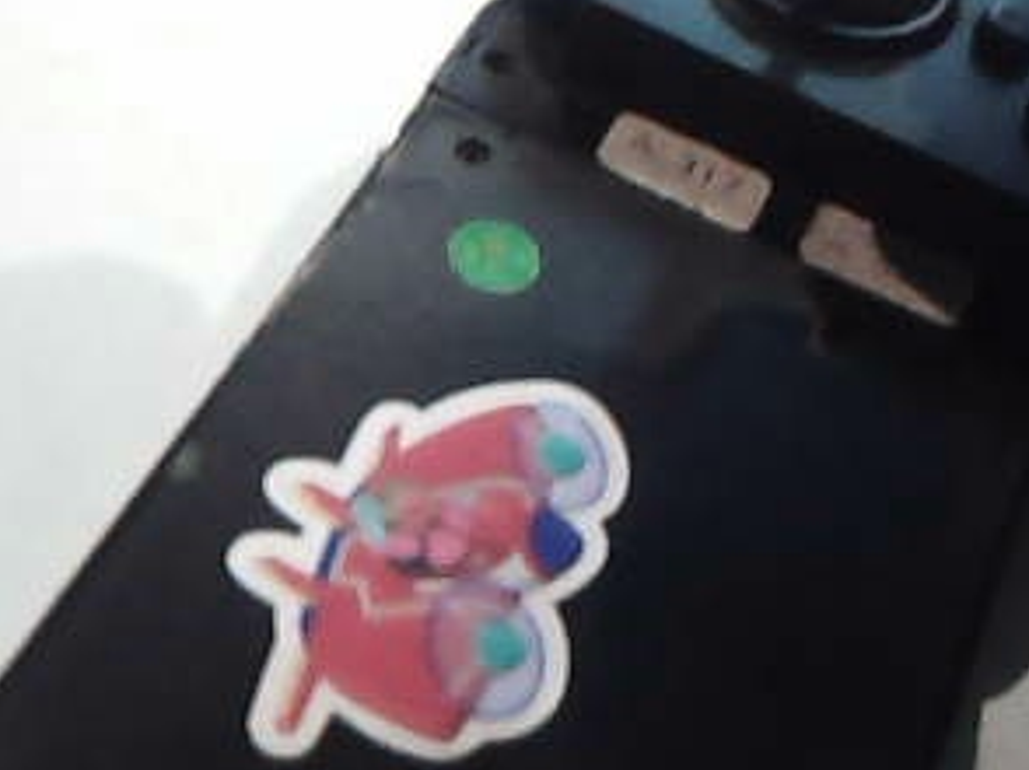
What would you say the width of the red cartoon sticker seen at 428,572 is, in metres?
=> 0.035 metres
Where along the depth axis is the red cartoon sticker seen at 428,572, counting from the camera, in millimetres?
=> 150 millimetres
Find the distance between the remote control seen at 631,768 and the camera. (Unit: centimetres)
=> 14.2 centimetres
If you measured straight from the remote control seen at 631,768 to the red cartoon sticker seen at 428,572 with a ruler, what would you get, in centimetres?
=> 2.6 centimetres
